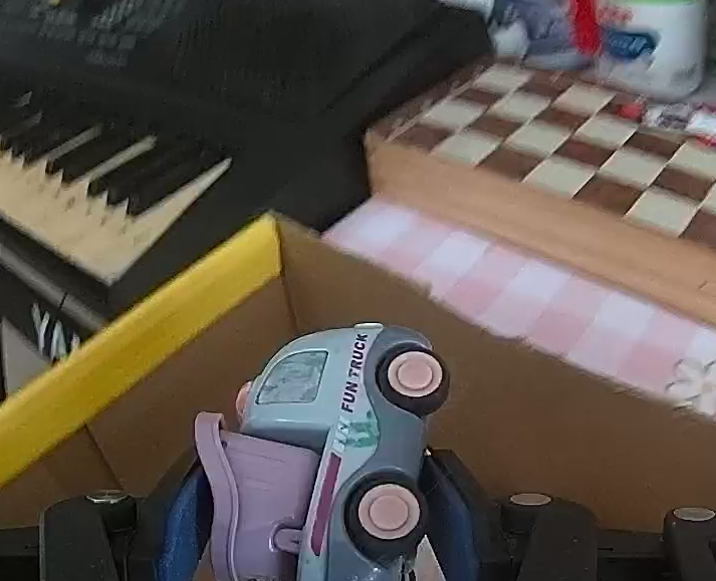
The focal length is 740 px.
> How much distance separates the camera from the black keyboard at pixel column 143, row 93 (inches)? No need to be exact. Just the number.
23
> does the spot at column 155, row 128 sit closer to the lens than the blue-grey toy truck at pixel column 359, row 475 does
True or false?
false
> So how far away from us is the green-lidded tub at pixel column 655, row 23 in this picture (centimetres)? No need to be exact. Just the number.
50
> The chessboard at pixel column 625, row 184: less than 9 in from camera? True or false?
false
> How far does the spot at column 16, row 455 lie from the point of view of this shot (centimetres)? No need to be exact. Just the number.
22
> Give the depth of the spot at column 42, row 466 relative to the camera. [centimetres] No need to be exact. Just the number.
23
